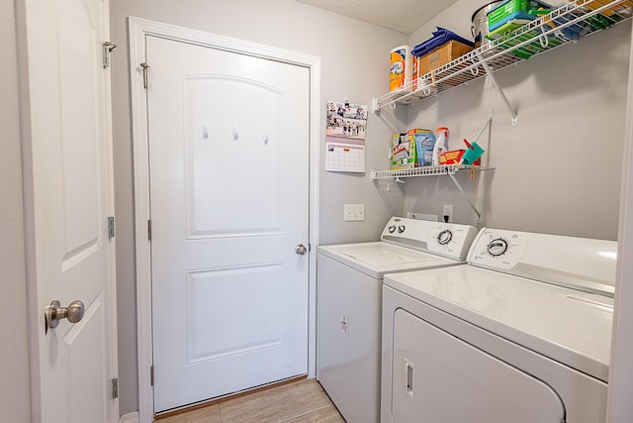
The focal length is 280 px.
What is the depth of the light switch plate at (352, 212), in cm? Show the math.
Opposite edges: (343, 212), (364, 212)
Real size ≈ 15.6 cm
Size in pixels = 364 - 343 = 21 px
Depth = focal length × real size / size in pixels = 280 × 15.6 / 21 = 208.0 cm
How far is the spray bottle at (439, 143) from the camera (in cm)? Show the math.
Opposite edges: (442, 126), (439, 164)
Real size ≈ 23.6 cm
Size in pixels = √((442 - 439)² + (164 - 126)²) = 38 px
Depth = focal length × real size / size in pixels = 280 × 23.6 / 38 = 173.9 cm
